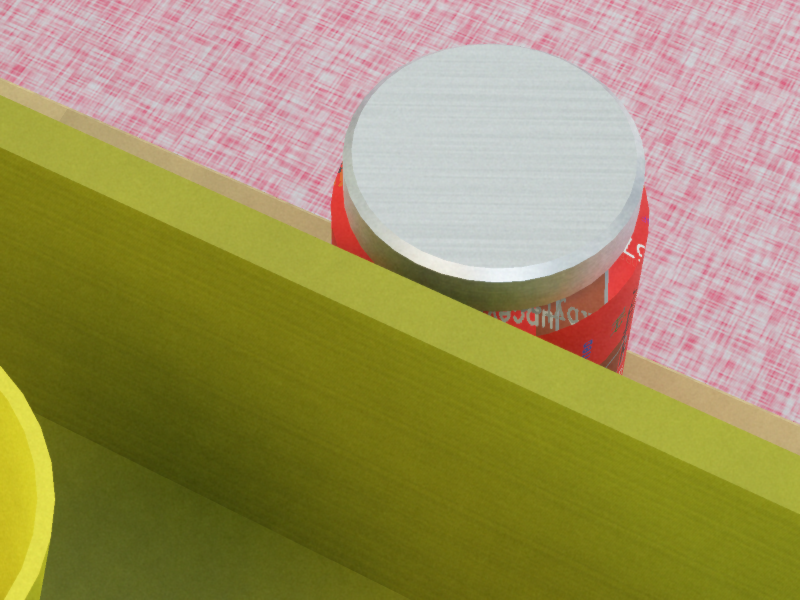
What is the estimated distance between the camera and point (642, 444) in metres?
0.41

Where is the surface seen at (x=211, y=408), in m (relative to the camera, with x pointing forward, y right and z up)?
(0.488, -0.044, -0.026)

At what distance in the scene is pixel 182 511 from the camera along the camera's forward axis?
52.7 centimetres

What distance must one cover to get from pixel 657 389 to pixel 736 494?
0.15m

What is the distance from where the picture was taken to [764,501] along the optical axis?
1.306 feet

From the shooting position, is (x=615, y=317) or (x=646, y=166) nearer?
(x=615, y=317)

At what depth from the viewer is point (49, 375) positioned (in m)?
0.52

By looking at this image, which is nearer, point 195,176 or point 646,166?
point 195,176

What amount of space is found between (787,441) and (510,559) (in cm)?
10.8

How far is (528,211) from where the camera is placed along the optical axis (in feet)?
1.44

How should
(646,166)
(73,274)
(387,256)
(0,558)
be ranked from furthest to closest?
(646,166) > (73,274) > (387,256) > (0,558)

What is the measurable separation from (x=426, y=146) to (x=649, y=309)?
115.7 centimetres

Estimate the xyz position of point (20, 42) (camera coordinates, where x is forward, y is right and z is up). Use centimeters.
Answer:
(173.7, -31.8, 21.6)

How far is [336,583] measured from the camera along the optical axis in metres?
0.52

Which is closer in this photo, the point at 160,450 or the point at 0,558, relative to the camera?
the point at 0,558

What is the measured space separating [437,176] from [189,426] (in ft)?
0.33

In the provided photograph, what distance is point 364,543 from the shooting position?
19.77 inches

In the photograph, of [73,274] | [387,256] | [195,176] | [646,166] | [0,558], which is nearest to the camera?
[0,558]

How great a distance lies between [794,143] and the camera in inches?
66.32

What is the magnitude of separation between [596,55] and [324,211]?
278mm

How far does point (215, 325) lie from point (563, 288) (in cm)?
7.7

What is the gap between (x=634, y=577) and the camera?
0.45 m

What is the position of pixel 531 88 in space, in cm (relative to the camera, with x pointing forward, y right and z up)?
(45.9, 2.9, 4.7)
